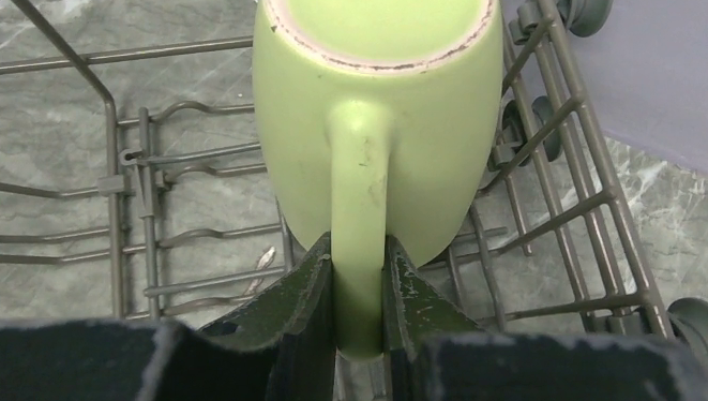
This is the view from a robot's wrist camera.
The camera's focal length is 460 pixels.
What's the z-distance of the surface at <650, 382> from the camera?
a) 1.6 cm
b) 0.4 cm
c) 3.1 cm
d) 0.8 cm
-> c)
How much extra depth does the surface at <419, 99> have over the surface at <268, 324>?
a) 2.5 cm
b) 1.4 cm
-> a)
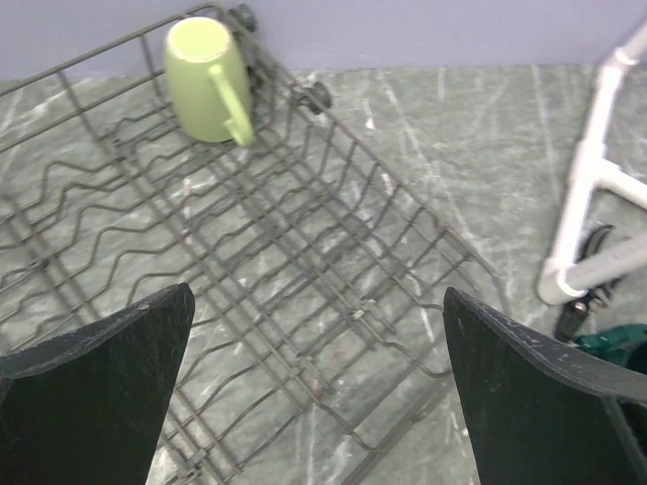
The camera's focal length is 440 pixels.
What's the z-distance of the surface at <20, 294> from the camera?
a) 39.6 cm
b) 5.6 cm
c) 10.8 cm
d) 20.7 cm
-> a)
How much extra depth does the surface at <247, 349> have over the surface at <108, 361>?
a) 48.0 cm
b) 30.8 cm
c) 19.8 cm
-> b)
